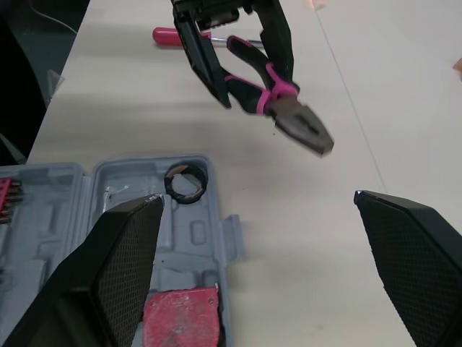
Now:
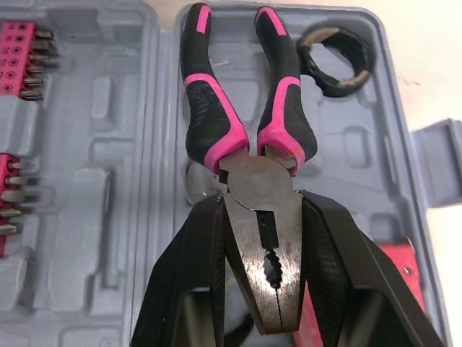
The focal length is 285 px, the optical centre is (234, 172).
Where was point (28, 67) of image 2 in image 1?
[4, 204]
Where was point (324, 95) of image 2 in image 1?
[180, 203]
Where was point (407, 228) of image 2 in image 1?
[217, 277]
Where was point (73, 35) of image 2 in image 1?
[33, 182]
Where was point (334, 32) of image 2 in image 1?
[185, 167]
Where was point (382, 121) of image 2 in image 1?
[209, 216]
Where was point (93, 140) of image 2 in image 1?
[40, 243]
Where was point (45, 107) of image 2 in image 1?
[12, 226]
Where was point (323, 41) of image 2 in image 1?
[180, 172]
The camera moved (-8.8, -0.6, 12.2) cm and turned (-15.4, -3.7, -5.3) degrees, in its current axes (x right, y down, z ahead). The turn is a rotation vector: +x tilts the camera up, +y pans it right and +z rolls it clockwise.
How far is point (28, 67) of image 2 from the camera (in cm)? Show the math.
Same point in image 1: (4, 204)
Lens distortion: too large to triangulate
Estimated depth ≈ 15.0 cm
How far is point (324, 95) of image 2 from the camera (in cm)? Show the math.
Same point in image 1: (180, 203)
Lens distortion: small
Corrected for the turn = (180, 203) rotated by (15.4, 3.7, 5.3) degrees = (199, 122)
Disparity in x = 199 - 324 = -125 px
Pixels from centre = 199 - 234 = -35 px
Depth = (focal length · move right - pixels from centre · move ahead) / disparity = (285 · (-8.8) - (-35) · 12.2) / (-125) = (-2508 - (-427)) / (-125) = -2081 / (-125) = 16.6 cm
